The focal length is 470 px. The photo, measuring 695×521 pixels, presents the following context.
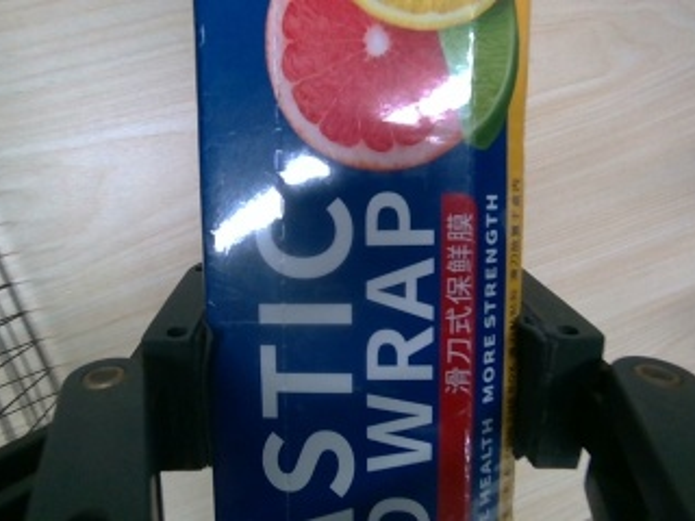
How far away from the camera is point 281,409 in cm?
6.8

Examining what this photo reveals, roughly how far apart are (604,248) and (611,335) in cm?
4.8

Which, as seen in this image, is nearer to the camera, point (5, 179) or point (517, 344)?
point (517, 344)

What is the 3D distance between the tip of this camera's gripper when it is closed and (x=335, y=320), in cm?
4.7

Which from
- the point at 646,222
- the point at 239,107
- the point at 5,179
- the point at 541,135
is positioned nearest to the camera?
the point at 239,107

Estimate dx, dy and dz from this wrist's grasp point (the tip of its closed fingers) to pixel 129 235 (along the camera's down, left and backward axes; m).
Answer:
(-0.018, 0.092, -0.079)

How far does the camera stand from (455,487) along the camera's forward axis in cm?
7.2

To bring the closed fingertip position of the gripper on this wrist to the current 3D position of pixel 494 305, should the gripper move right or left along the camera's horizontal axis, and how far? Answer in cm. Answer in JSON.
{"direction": "right", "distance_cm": 2.1}

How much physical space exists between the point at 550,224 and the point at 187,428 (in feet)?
0.732

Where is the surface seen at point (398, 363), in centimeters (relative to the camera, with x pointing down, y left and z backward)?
(1.5, -0.7, -6.8)

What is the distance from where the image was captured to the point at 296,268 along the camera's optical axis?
0.215 feet

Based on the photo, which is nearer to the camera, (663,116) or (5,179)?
(5,179)

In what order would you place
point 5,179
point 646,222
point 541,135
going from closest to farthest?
point 5,179
point 541,135
point 646,222

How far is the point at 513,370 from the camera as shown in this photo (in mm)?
74

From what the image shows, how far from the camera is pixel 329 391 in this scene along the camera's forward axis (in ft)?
0.222

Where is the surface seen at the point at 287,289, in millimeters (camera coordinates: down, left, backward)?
(4, 9, -66)

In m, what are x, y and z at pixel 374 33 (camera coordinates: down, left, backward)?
(-0.030, -0.003, -0.063)

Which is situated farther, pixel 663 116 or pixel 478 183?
pixel 663 116

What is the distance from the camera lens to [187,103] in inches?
7.61

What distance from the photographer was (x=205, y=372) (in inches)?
2.60

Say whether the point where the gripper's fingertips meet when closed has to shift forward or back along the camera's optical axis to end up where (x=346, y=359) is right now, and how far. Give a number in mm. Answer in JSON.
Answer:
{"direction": "back", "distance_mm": 46}

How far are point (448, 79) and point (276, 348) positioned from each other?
4.4cm

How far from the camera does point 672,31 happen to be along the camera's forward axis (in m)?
0.253

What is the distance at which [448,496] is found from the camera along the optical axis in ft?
0.236

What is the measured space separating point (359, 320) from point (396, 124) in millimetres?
27

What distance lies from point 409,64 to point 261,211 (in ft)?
0.092
